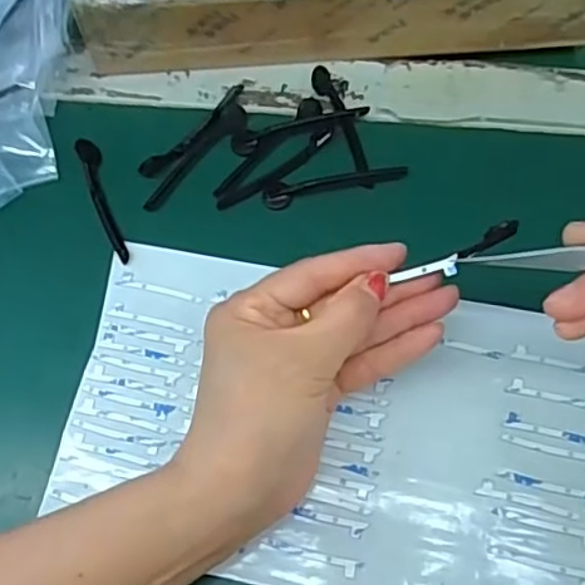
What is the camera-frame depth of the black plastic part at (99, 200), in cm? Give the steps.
Opposite edges: (84, 139), (125, 264)
Physical span parallel to the image plane ~ 6.8 cm
Span in pixels = sqrt((125 - 84)**2 + (264 - 139)**2) = 132 px
Focal length ~ 710 px
Depth = focal length * physical span / span in pixels = 710 * 6.8 / 132 = 36.6 cm
